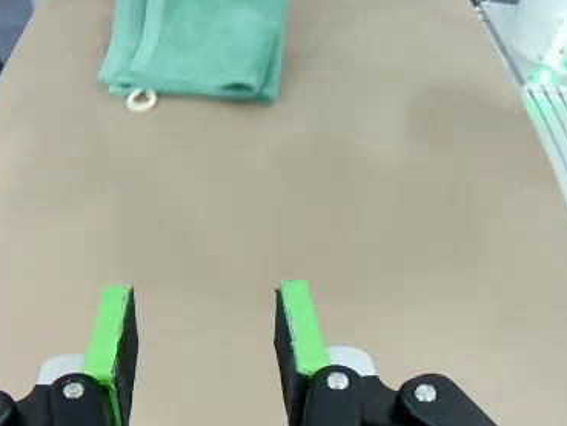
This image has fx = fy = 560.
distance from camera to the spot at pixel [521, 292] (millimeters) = 436
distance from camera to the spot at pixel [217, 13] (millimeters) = 567
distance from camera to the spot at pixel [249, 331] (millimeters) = 404
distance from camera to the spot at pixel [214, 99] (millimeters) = 557
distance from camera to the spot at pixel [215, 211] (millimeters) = 470
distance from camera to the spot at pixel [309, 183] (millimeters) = 494
